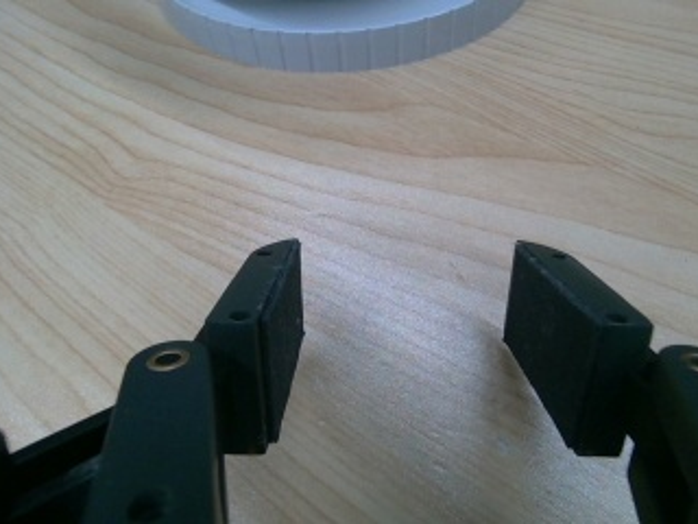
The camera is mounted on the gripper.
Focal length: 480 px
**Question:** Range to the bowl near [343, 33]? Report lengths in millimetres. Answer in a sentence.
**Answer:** The bowl near [343, 33] lies at roughly 158 millimetres from the camera.

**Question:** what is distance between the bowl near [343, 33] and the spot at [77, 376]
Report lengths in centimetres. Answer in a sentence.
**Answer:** From the bowl near [343, 33] to the spot at [77, 376] it is 12.9 centimetres.

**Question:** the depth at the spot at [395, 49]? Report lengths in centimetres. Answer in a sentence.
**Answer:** The range from the camera to the spot at [395, 49] is 16.3 centimetres.

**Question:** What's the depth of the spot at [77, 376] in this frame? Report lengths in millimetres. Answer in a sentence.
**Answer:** Relative to the camera, the spot at [77, 376] sits at a depth of 116 millimetres.

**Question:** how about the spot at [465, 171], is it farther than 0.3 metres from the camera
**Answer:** no

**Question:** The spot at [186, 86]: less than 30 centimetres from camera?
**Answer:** yes

